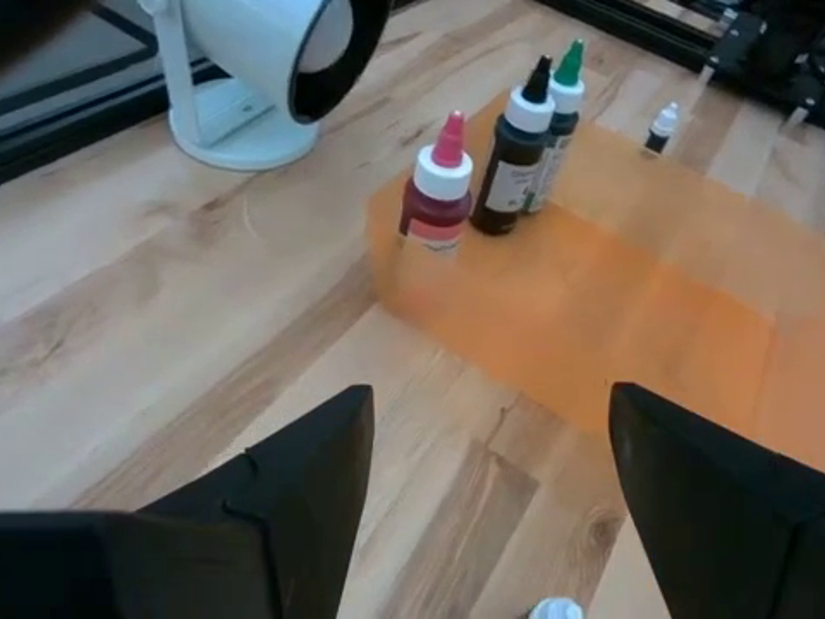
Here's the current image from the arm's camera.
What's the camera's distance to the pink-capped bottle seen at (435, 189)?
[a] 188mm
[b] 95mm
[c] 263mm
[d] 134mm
[c]

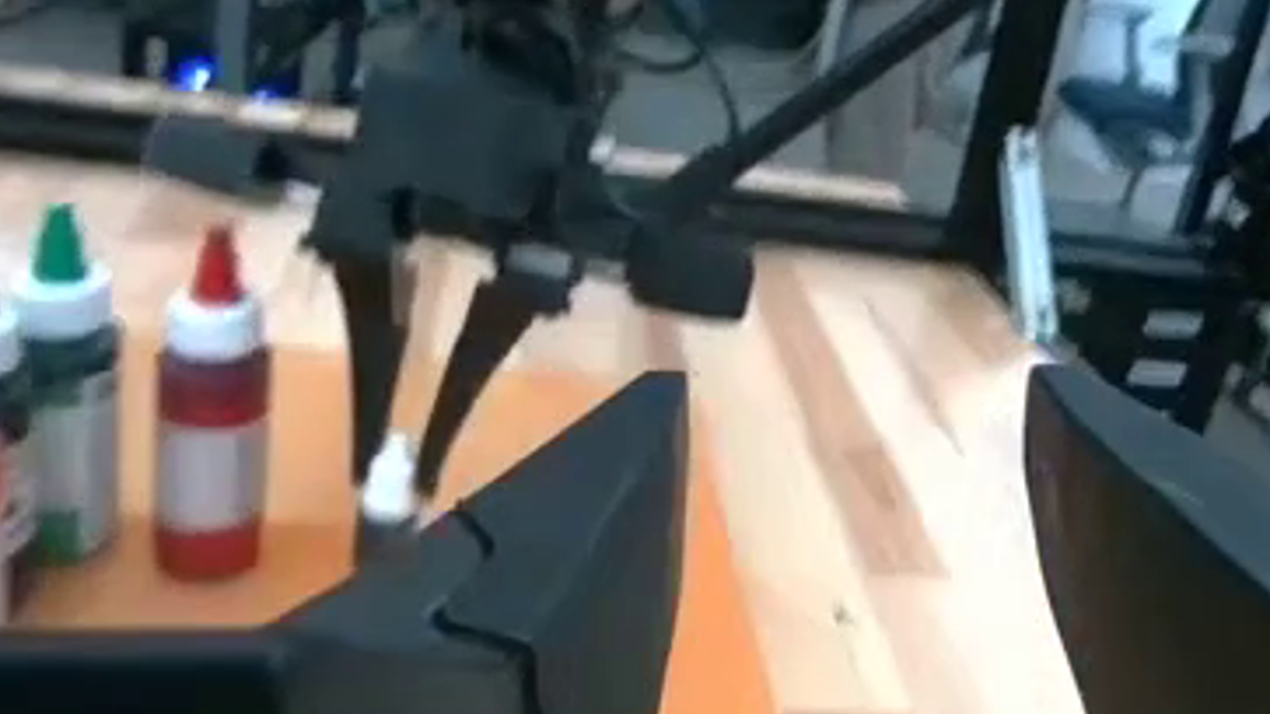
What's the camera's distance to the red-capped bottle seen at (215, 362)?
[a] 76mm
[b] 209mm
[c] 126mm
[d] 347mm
[d]

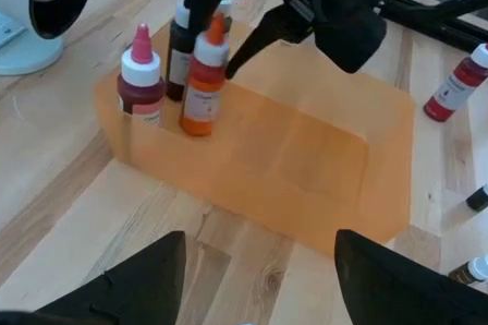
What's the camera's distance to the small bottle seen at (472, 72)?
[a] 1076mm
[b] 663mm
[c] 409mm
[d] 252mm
[c]

